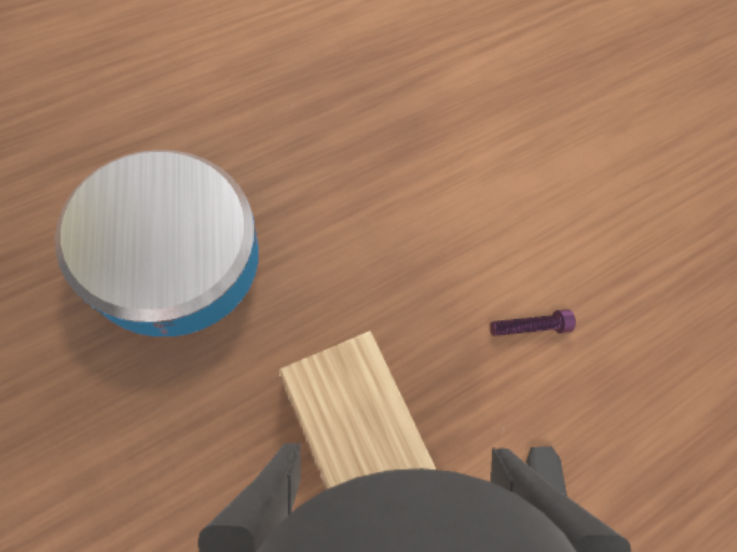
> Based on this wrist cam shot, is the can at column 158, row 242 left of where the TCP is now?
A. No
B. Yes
B
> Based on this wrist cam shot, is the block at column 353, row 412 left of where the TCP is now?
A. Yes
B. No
A
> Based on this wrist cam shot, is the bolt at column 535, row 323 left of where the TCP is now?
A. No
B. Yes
A
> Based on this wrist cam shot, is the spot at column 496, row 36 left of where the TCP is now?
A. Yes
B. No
B
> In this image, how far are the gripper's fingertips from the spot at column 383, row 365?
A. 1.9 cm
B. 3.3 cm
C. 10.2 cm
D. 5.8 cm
D
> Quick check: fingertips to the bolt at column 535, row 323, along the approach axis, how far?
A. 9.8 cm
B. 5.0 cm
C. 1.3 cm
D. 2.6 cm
A
